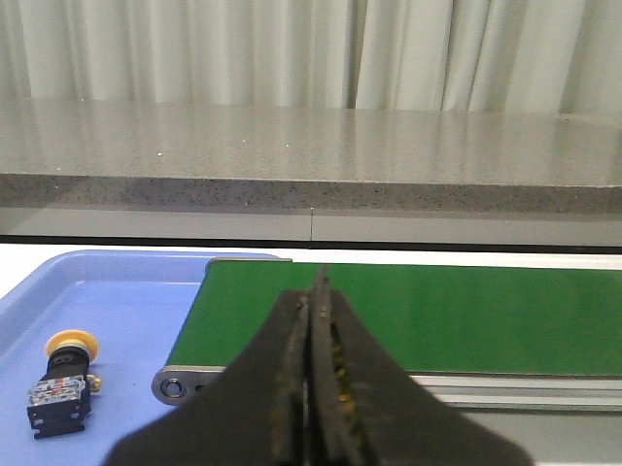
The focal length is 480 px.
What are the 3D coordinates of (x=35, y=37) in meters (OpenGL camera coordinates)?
(-0.567, 0.358, -0.985)

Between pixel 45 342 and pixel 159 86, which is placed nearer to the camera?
pixel 45 342

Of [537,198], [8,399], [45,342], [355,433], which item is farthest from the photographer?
[537,198]

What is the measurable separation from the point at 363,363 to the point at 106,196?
588 mm

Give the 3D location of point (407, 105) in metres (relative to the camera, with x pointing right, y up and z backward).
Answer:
(0.209, 0.232, -1.041)

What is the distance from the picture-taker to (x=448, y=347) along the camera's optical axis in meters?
0.335

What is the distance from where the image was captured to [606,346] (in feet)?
1.112

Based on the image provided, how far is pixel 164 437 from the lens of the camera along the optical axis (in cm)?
6.0

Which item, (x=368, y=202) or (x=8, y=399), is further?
(x=368, y=202)

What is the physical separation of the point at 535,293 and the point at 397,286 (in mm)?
115

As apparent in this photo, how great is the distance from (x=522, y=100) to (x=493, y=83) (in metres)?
0.078

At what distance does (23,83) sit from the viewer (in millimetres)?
1021

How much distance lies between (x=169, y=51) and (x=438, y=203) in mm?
682

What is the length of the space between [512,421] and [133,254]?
0.401 m

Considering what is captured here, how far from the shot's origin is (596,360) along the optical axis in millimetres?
324

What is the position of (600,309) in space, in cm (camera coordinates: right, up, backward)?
(23.1, -7.9, -38.6)

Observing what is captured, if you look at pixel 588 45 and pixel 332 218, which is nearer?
pixel 332 218

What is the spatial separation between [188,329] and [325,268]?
14.2cm

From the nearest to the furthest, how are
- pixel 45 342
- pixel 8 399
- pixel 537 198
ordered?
pixel 8 399, pixel 45 342, pixel 537 198

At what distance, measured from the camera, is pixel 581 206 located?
60.9cm

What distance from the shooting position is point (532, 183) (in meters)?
0.599

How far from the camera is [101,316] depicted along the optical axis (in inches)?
18.51

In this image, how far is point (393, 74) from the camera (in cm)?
102.0
